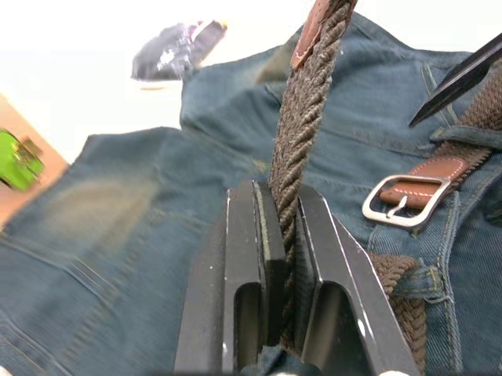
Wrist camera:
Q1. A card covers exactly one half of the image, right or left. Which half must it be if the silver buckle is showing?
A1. Left

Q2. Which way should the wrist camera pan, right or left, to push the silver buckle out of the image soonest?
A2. Left

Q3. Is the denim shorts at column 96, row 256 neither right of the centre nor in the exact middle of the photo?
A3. Yes

